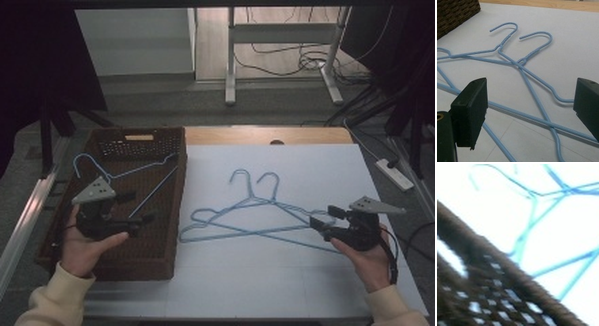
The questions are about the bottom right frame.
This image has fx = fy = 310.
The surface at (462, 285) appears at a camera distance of 22 cm.
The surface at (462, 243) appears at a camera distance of 19 cm.
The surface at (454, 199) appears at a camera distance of 38 cm.
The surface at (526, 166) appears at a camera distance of 46 cm.
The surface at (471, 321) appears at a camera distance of 22 cm.
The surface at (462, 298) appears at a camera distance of 22 cm.
